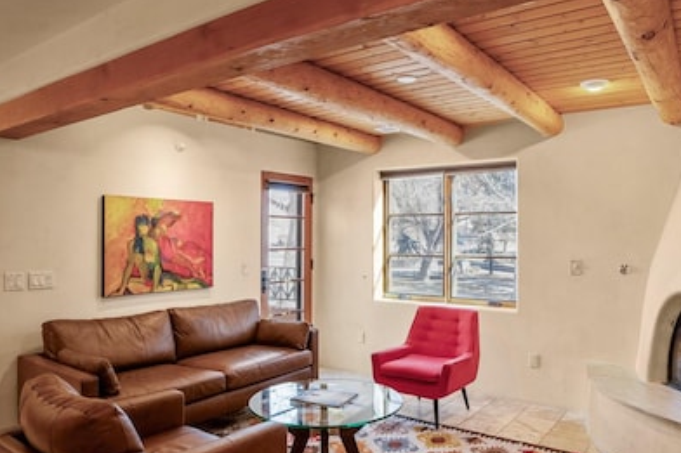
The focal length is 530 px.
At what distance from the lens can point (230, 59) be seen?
6.92ft

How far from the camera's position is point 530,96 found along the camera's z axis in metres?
3.83

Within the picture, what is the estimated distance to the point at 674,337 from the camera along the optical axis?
3.58m

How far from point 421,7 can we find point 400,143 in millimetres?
3923

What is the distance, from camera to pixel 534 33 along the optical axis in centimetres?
277

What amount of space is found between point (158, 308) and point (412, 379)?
219 cm

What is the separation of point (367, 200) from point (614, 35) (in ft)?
10.7

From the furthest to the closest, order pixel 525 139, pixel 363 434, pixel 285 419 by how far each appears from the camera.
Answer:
pixel 525 139
pixel 363 434
pixel 285 419

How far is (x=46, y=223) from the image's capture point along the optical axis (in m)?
3.79

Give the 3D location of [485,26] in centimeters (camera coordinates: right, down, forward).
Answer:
(74, -101, 271)

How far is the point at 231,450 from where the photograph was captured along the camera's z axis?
2034 millimetres

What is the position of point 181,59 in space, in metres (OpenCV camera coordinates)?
(-0.66, -0.69, 2.28)

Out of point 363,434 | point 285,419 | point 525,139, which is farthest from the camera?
point 525,139

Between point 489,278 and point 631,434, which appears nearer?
point 631,434

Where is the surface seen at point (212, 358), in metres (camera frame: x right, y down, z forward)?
(-1.00, 1.04, 4.16)

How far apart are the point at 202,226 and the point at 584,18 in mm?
3444

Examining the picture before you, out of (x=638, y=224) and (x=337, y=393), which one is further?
(x=638, y=224)

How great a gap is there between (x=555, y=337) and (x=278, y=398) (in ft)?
8.34

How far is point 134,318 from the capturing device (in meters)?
4.09

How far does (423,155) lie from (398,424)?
2632 millimetres

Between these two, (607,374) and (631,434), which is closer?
(631,434)

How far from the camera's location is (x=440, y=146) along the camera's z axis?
523 centimetres

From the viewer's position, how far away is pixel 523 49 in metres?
3.01
